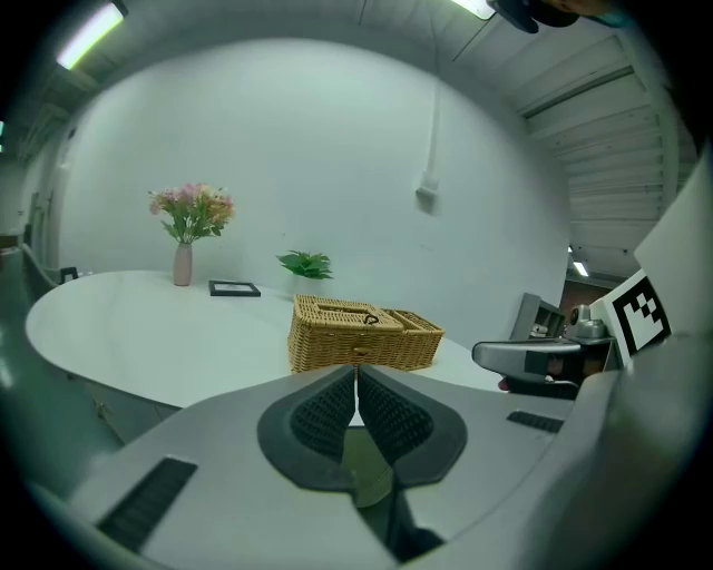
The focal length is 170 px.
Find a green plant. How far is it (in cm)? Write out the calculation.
Position in the image: (308, 266)
Edge pixels: (281, 261), (329, 268)
Apparent size = sqrt((329 - 281)^2 + (268 - 261)^2) = 49 px
Real size: about 15.7 cm
Distance = focal length * real size / apparent size = 170 * 15.7 / 49 = 54.5 cm
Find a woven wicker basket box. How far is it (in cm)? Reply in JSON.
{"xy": [332, 331], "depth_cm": 23.7}
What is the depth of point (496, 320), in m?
0.915
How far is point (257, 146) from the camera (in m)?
0.540
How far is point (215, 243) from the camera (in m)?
0.575
